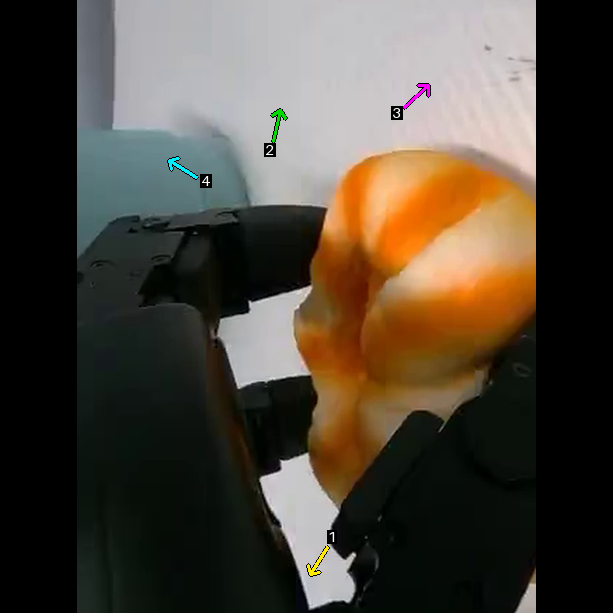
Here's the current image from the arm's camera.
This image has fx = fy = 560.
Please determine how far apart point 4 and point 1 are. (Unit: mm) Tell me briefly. The distance of point 4 from point 1 is about 189 mm.
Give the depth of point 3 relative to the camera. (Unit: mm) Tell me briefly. The scene depth at point 3 is 147 mm.
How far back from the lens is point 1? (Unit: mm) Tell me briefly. From the lens, point 1 is about 252 mm away.
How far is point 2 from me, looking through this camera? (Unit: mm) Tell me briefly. The distance between the lens and point 2 is 202 mm.
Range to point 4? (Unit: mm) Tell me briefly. Measured from the camera, point 4 is 212 mm away.
